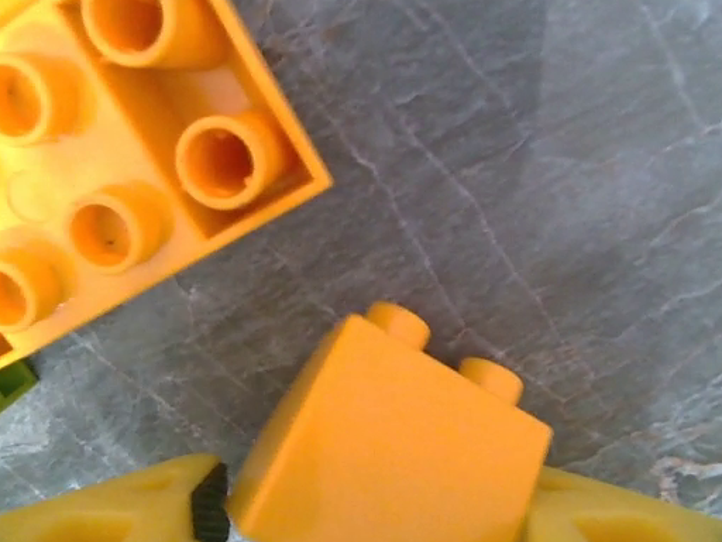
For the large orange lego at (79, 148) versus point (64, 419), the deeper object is point (64, 419).
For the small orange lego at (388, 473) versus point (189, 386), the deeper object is point (189, 386).
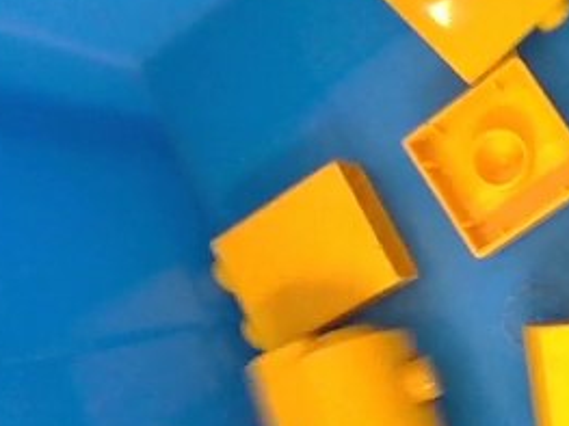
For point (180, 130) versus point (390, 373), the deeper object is point (180, 130).
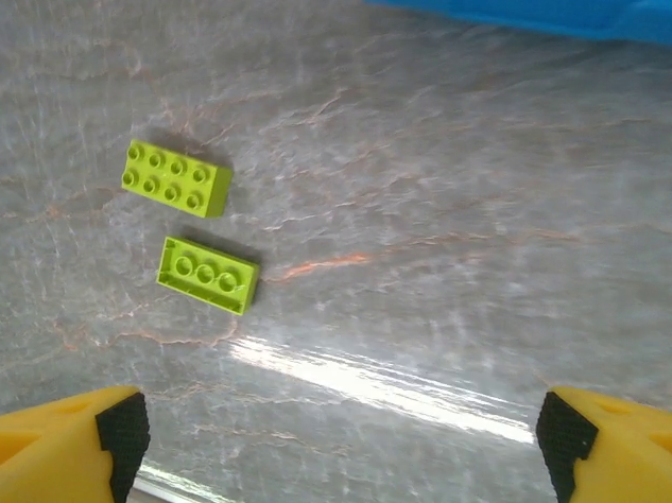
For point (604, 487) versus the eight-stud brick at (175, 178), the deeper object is the eight-stud brick at (175, 178).
